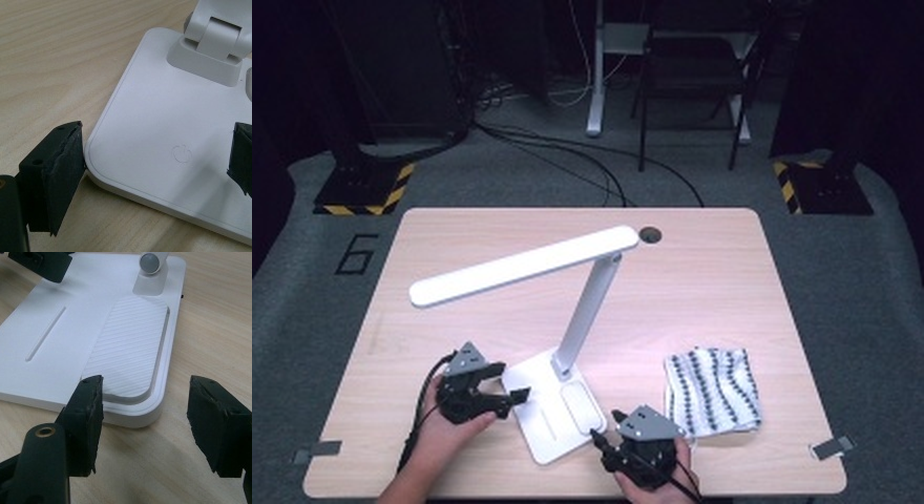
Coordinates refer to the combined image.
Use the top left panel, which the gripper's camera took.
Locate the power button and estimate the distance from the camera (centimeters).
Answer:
[182,153], 10.0 centimeters

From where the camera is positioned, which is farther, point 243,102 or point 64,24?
point 64,24

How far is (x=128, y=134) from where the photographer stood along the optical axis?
0.335 feet

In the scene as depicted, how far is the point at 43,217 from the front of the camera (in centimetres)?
6.5

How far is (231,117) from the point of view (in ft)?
0.397

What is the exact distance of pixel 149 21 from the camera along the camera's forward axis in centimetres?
19.7

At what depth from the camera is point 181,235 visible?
10.1 centimetres

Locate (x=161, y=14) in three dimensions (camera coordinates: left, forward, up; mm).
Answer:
(-32, 207, 103)

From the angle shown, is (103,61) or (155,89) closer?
(155,89)

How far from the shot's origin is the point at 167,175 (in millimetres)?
94

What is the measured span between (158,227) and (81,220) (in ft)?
0.113

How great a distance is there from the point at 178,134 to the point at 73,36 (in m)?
0.115

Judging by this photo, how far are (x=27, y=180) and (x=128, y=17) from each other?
17.4cm

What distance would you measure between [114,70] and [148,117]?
6.1 cm

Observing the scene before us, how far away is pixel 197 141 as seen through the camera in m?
0.105

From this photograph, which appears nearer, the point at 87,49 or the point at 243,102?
the point at 243,102

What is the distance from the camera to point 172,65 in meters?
0.142

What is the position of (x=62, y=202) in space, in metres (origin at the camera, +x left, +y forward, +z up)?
(0.020, 0.071, -0.024)
